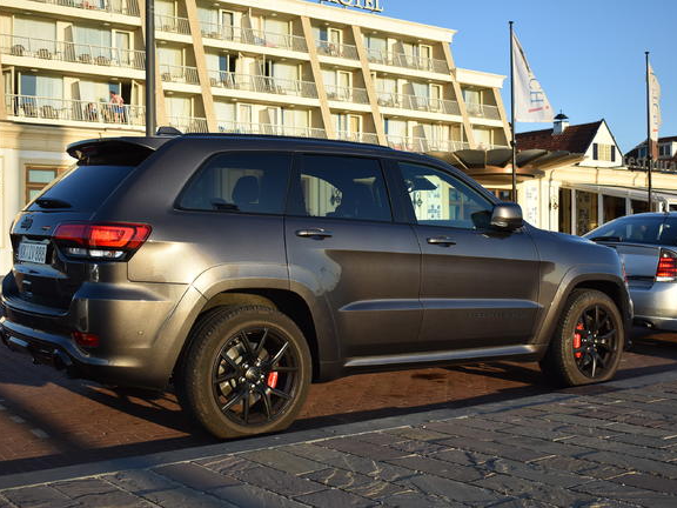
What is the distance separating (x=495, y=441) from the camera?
4050mm

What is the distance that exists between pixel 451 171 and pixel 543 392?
183 centimetres

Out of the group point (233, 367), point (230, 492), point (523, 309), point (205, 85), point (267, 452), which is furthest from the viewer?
point (205, 85)

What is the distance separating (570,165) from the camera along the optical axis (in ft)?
152

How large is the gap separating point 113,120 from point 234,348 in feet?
105

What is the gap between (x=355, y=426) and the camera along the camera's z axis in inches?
172

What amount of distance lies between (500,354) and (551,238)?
0.98m

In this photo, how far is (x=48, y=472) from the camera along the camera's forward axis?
3.51 metres

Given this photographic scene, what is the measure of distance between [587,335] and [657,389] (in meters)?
0.89

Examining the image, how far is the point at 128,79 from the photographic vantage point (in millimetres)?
36018

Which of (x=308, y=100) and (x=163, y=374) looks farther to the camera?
(x=308, y=100)

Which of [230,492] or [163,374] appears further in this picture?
[163,374]

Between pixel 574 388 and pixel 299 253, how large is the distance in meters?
2.57

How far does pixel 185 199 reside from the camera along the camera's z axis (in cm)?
462

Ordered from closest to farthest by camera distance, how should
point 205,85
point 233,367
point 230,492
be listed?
point 230,492 → point 233,367 → point 205,85

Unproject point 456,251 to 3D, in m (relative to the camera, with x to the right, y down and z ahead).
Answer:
(0.78, -0.02, 5.55)

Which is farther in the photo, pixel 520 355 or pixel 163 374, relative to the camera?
pixel 520 355

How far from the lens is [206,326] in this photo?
14.8ft

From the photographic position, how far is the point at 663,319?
27.4ft

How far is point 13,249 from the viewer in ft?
17.1

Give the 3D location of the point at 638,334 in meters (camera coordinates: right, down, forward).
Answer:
(3.71, 0.99, 10.37)

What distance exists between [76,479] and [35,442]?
1664 millimetres

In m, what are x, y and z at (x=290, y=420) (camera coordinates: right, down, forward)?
(-0.27, 0.94, 4.75)
